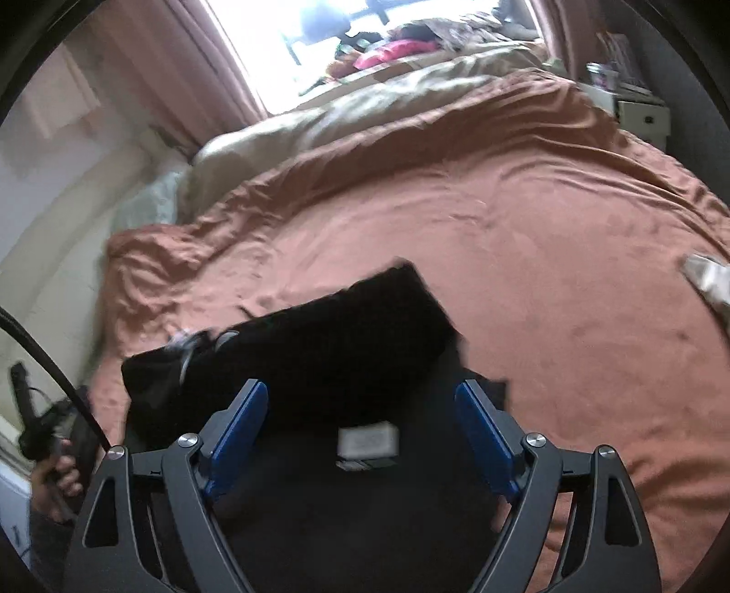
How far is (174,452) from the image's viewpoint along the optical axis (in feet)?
0.203

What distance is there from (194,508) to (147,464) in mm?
29

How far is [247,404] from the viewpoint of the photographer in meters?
0.094

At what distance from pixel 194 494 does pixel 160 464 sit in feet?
0.069

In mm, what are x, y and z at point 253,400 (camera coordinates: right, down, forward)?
(-41, 34, 100)

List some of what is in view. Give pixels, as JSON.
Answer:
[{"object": "small white sewn-in label", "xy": [367, 442]}, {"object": "black garment", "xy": [319, 337]}]

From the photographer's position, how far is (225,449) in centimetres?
7.1

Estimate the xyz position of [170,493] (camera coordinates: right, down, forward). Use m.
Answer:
(-0.047, 0.045, 0.048)

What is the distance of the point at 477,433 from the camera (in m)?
0.088

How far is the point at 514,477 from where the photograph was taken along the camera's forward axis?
6.1 centimetres

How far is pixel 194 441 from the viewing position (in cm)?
6.8

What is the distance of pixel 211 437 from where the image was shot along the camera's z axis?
7.2cm

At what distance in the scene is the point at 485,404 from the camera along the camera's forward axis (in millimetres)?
89
